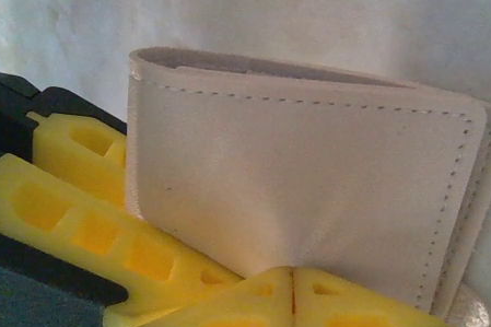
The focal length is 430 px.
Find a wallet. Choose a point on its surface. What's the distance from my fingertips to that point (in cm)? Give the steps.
Where the fingertips would meet: at (290, 289), depth: about 9.3 cm
Wallet: at (271, 163), depth: about 8.6 cm
Forward = object depth - fingertip depth = 8.6 - 9.3 = -0.7 cm
Right of the fingertips: about -0.4 cm
Down from the fingertips: about -2.8 cm
Straight-line distance = sqrt(forward^2 + right^2 + down^2) = sqrt((-0.7)^2 + (-0.4)^2 + (-2.8)^2) = 2.9 cm
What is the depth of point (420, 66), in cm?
9.5
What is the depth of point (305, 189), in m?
0.09
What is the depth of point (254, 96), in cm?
8.1
